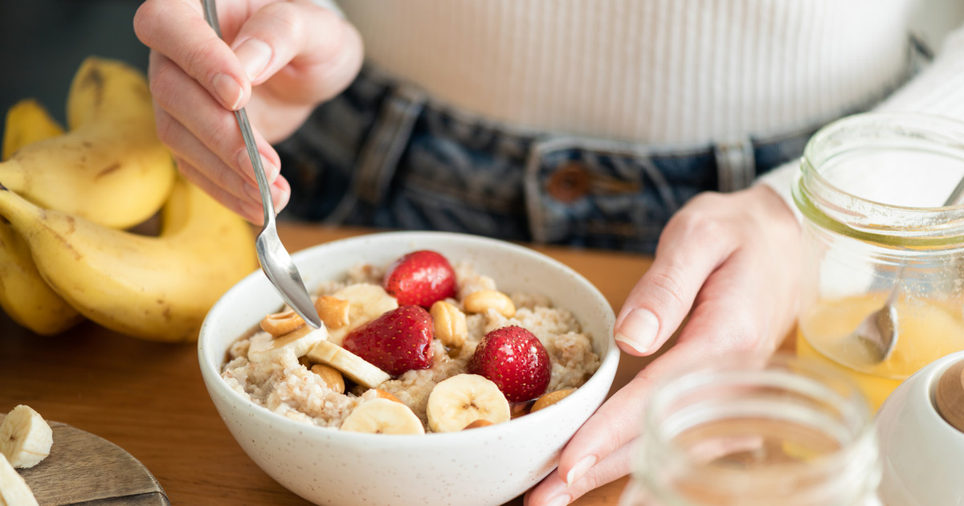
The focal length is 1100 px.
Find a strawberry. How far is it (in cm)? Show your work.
Location: (394, 340)
Edge pixels: (342, 347), (430, 336)
Apparent size = √((430 − 342)² + (347 − 336)²) = 89 px
Real size ≈ 3.4 cm
Depth = focal length × real size / apparent size = 1100 × 3.4 / 89 = 42.0 cm
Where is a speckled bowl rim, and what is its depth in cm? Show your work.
Location: (409, 439)
Edge pixels: (198, 356), (617, 347)
Apparent size = √((617 − 198)² + (356 − 347)²) = 419 px
Real size ≈ 14.7 cm
Depth = focal length × real size / apparent size = 1100 × 14.7 / 419 = 38.6 cm
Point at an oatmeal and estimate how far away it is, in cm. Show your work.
Location: (414, 352)
Edge pixels: (223, 366), (591, 340)
Apparent size = √((591 − 223)² + (366 − 340)²) = 369 px
Real size ≈ 14.2 cm
Depth = focal length × real size / apparent size = 1100 × 14.2 / 369 = 42.3 cm
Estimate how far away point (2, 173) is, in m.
0.482
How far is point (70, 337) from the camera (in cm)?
52.6
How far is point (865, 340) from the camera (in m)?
0.444
